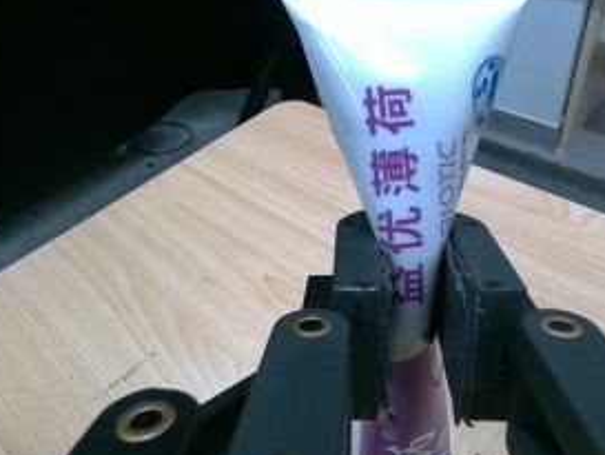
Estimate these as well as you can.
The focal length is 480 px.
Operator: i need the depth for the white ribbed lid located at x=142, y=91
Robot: I don't see any white ribbed lid in this image.
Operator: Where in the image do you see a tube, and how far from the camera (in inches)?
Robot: x=411, y=120, 3.0 inches
